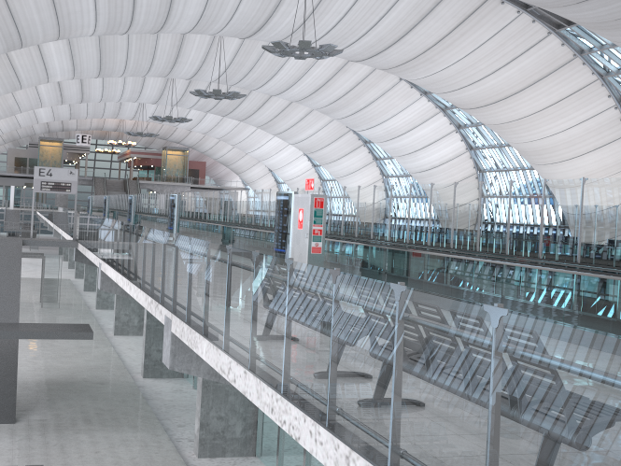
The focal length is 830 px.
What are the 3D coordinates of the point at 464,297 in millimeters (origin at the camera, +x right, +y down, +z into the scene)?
(2399, 1003, 13143)

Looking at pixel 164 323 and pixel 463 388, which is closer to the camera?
pixel 463 388

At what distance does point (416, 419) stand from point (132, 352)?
3310cm

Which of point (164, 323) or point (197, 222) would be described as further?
point (197, 222)

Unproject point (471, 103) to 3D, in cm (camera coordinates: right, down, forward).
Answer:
(1030, -836, 5373)

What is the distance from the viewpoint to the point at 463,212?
16259 millimetres

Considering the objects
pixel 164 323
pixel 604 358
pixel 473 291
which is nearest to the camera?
pixel 604 358

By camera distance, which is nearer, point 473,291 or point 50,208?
point 473,291

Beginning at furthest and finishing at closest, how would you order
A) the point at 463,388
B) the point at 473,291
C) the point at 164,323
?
the point at 473,291
the point at 164,323
the point at 463,388

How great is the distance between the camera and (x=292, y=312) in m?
6.31

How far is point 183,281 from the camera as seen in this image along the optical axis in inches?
408

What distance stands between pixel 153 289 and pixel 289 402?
661 cm

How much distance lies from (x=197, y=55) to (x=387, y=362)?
59.2 meters

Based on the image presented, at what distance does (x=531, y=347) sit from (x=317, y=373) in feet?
8.27

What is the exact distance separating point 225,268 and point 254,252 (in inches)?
41.8

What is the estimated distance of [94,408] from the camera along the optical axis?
25.5m

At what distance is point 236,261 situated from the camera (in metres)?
7.95

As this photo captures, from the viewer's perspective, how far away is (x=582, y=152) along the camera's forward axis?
5315cm

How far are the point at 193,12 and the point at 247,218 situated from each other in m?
18.2

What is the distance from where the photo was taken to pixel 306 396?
5942 millimetres

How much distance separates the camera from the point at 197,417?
21.8 meters

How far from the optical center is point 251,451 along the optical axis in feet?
72.3

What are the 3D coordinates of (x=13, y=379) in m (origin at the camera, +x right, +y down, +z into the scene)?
(-9.18, 4.54, 25.25)
